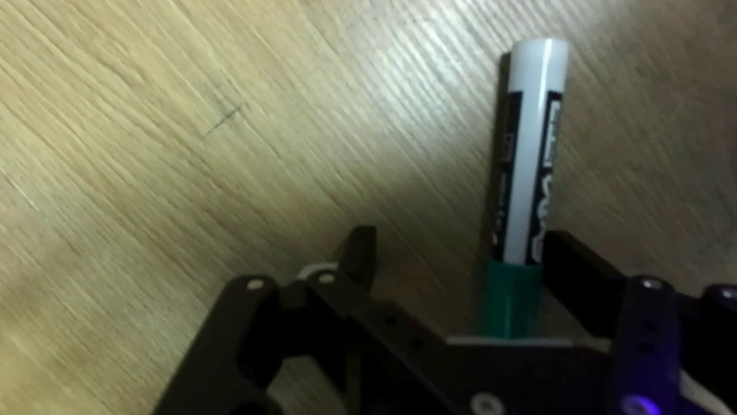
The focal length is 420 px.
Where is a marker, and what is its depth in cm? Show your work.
Location: (538, 62)
Endpoints: (499, 185), (550, 190)
Span in pixels = √((550 − 499)² + (190 − 185)²) = 51 px
Real span ≈ 1.7 cm
Distance from the camera = focal length × real span / span in pixels = 420 × 1.7 / 51 = 14.0 cm
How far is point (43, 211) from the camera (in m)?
0.164
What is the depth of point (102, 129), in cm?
16.0
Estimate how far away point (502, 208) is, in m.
0.153
